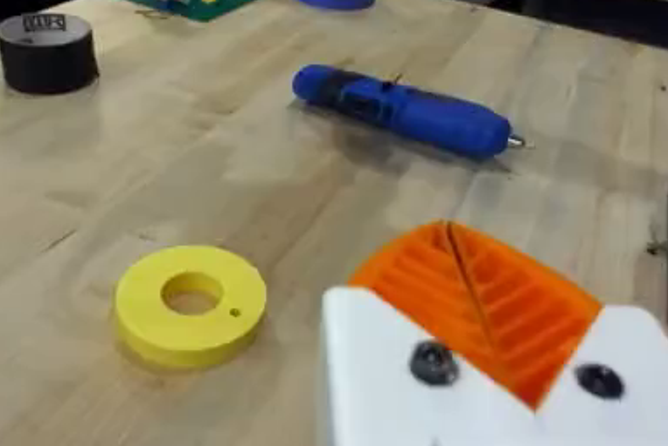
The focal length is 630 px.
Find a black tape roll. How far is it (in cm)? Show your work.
Pixel: (46, 40)
Edges: (3, 60), (92, 45)
Size in the image = sqrt((92 - 3)**2 + (60 - 45)**2) = 90 px
Physical size ~ 7.9 cm
Distance from the camera = focal length * physical size / size in the image = 630 * 7.9 / 90 = 55.3 cm
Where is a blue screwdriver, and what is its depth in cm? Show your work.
Pixel: (447, 122)
Edges: (402, 134), (417, 89)
Size in the image = sqrt((417 - 402)**2 + (134 - 89)**2) = 47 px
Physical size ~ 4.2 cm
Distance from the camera = focal length * physical size / size in the image = 630 * 4.2 / 47 = 56.3 cm
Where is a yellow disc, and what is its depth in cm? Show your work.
Pixel: (173, 340)
Edges: (113, 306), (263, 306)
Size in the image = 263 - 113 = 150 px
Physical size ~ 8.5 cm
Distance from the camera = focal length * physical size / size in the image = 630 * 8.5 / 150 = 35.7 cm
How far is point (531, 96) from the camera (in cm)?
68.7
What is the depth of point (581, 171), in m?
0.566
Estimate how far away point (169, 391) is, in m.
0.334
